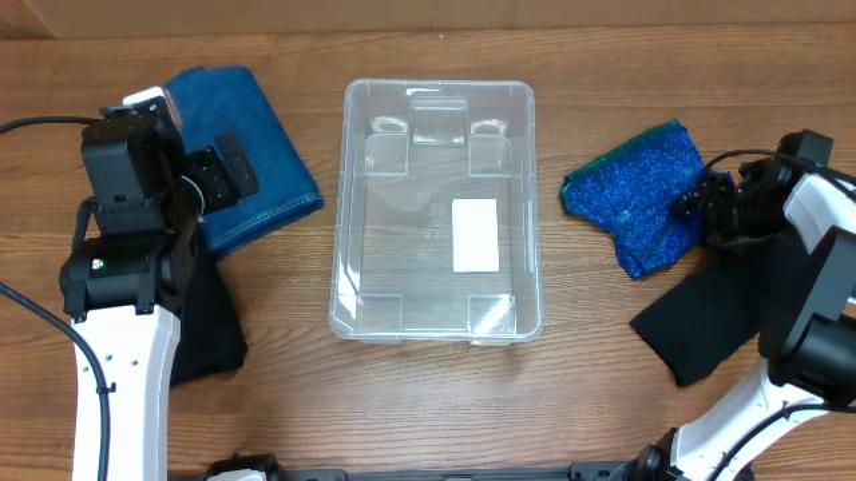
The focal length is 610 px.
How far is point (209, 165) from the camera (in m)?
0.606
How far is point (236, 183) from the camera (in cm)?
64.0
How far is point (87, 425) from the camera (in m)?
0.410
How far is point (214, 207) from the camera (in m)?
0.628
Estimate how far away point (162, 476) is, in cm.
43.2
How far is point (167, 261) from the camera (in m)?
0.466
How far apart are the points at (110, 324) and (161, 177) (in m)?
0.134
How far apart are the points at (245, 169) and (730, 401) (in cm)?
54.4
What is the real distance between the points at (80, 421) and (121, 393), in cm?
3.1
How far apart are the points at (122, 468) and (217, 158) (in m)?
0.313
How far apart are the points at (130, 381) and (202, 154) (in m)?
0.255
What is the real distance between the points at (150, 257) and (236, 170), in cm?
19.7
